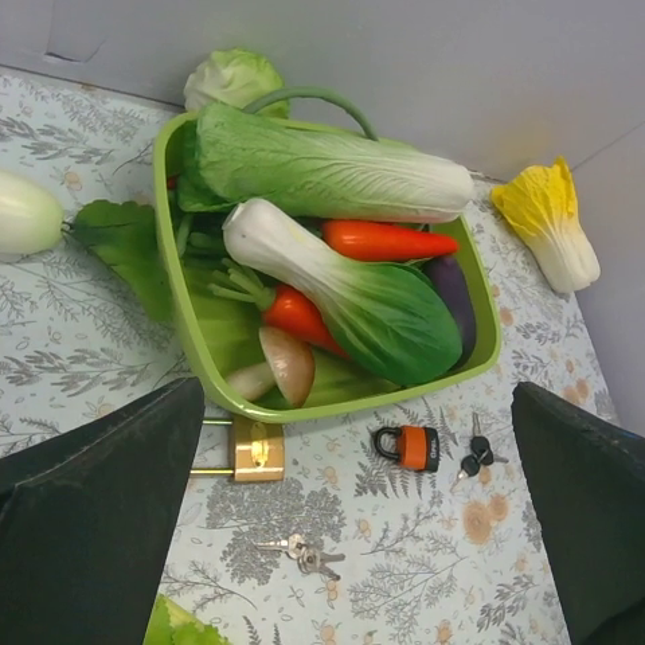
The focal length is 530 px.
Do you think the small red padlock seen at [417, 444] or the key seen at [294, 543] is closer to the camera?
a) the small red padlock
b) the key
b
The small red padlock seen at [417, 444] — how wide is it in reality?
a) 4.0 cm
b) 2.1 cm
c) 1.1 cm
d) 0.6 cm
a
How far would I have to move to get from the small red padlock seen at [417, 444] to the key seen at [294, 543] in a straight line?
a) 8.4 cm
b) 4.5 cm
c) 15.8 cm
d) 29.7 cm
c
